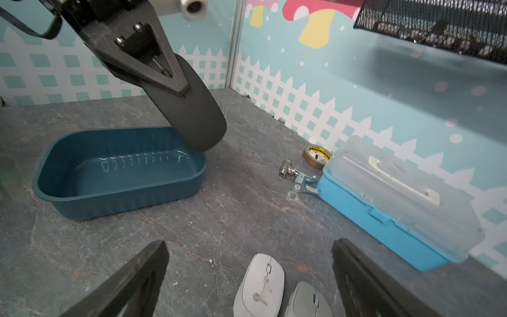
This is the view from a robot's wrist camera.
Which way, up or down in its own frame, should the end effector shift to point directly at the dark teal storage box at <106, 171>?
down
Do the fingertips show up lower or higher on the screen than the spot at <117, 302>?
higher
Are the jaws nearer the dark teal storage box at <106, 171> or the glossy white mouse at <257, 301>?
glossy white mouse
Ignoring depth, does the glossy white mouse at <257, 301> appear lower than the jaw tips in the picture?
yes
